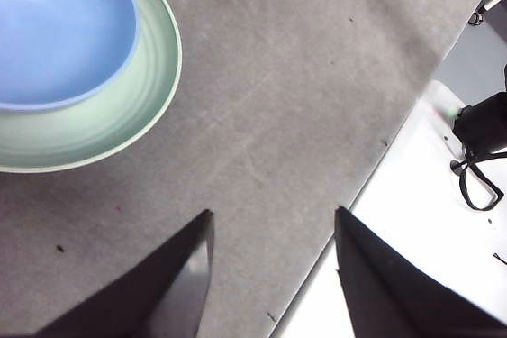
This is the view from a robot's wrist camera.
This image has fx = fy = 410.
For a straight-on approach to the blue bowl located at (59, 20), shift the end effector 15.9 centimetres left and 3.6 centimetres up.
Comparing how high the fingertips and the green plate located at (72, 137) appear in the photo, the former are lower.
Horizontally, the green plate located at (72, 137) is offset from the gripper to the left.
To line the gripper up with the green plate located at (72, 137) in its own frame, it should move 13.8 centimetres left and 3.5 centimetres down.
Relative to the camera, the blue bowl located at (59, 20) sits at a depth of 30.1 centimetres.
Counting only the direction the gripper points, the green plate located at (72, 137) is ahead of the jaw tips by 15.0 centimetres.
